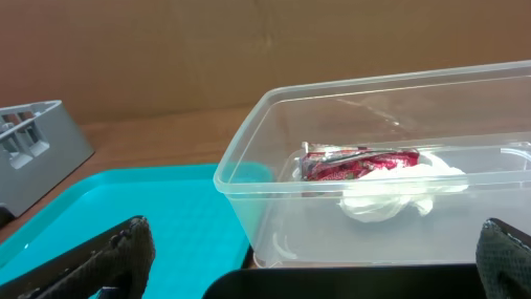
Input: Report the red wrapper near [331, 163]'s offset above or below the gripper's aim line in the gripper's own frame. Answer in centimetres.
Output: Down: 12.2 centimetres.
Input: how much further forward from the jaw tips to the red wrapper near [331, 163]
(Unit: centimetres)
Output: About 22.3 centimetres.
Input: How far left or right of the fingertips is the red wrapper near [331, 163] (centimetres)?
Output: Right: 1.7 centimetres.
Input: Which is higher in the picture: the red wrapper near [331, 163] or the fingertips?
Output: The red wrapper near [331, 163].
